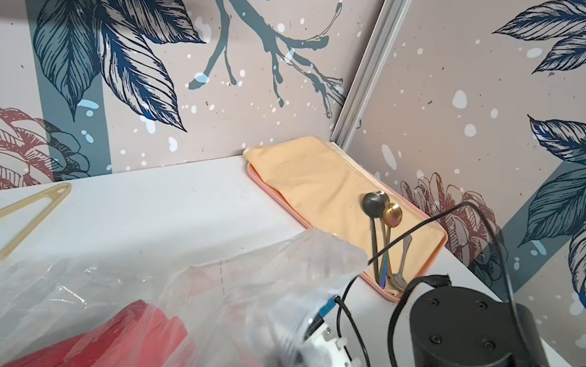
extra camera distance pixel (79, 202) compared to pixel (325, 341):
23 centimeters
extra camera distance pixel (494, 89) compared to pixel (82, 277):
22 centimeters
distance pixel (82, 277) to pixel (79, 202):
13 centimeters
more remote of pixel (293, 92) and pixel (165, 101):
Pixel (293, 92)
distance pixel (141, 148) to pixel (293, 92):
36 centimeters
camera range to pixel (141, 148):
60 centimeters
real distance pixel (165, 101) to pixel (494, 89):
61 centimeters
